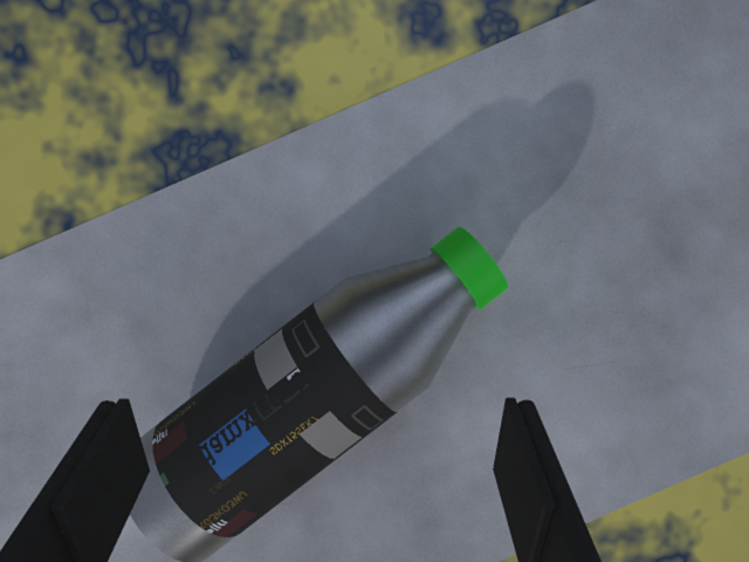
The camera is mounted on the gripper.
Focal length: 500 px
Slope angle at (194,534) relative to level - 25°
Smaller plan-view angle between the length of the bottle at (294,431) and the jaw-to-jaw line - 38°
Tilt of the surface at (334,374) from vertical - 82°
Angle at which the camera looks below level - 86°
